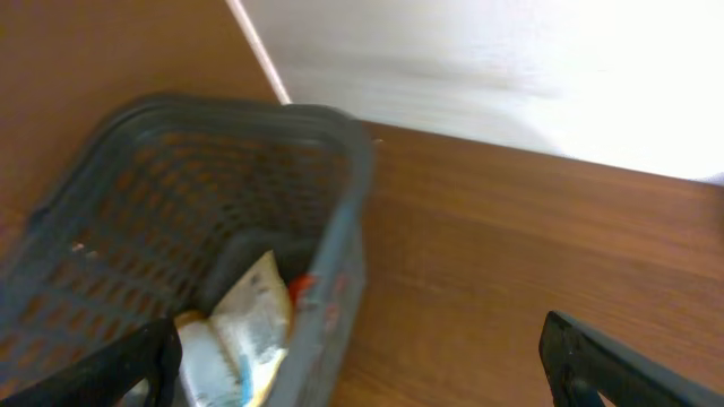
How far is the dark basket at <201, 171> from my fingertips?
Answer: 43.0 centimetres
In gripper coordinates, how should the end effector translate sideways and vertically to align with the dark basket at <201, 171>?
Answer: left by 20.5 centimetres, then down by 9.5 centimetres
